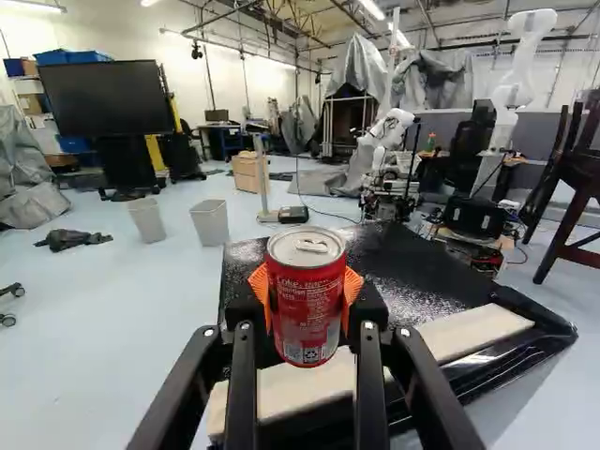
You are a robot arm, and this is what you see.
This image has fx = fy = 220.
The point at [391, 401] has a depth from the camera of 0.24 m.
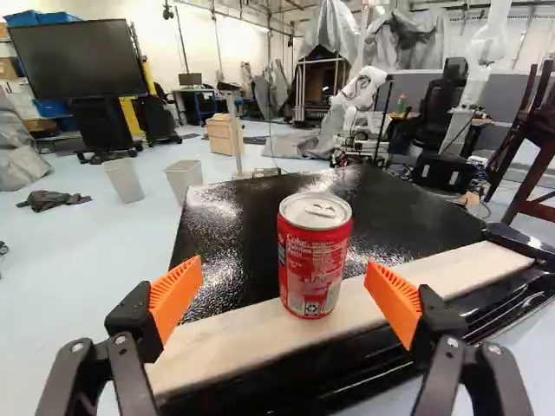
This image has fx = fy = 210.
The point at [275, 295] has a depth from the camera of 0.23 m.
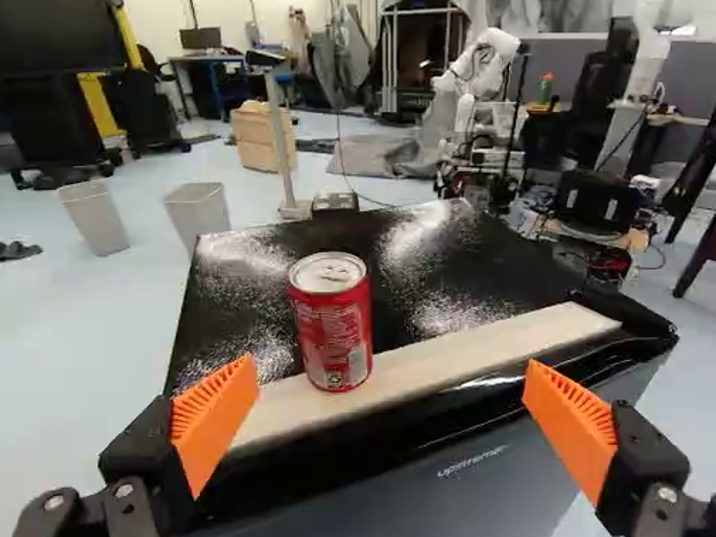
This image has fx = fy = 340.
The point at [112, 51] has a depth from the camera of 3.11 m.
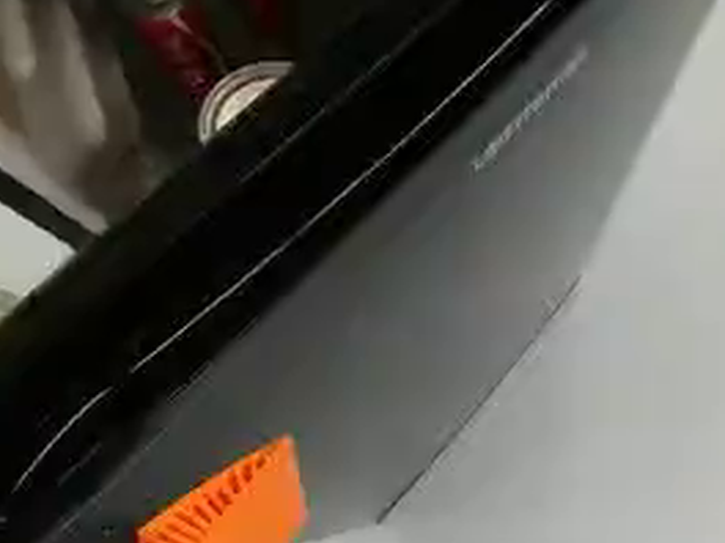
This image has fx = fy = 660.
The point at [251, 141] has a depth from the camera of 0.20 m.
